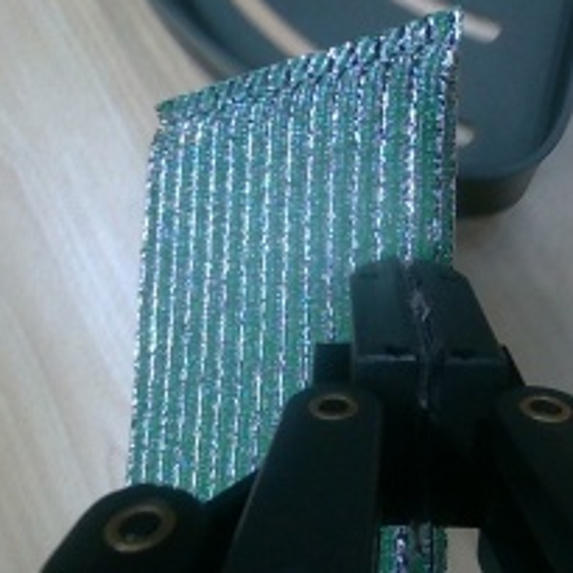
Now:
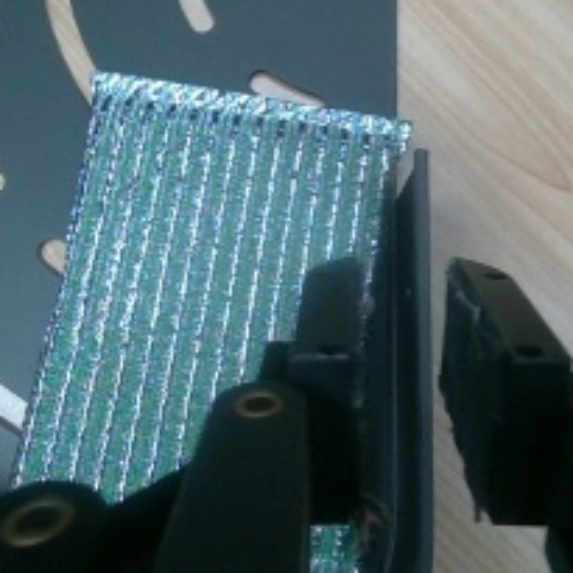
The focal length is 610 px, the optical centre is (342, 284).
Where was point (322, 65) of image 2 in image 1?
out of view
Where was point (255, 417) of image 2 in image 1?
on the gripper
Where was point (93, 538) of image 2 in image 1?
on the gripper
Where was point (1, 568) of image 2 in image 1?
on the gripper
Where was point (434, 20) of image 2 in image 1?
out of view
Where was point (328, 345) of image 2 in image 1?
on the gripper
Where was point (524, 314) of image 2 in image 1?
on the gripper
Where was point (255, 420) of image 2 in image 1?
on the gripper
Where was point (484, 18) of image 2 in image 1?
out of view
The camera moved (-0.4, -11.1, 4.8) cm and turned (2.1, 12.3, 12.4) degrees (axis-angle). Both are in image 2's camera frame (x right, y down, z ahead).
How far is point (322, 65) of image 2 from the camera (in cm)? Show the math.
In image 1: out of view, so can't triangulate
Depth ≈ 19.6 cm
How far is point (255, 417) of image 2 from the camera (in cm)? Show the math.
In image 1: it moves with the camera, so can't triangulate
Depth ≈ 7.1 cm
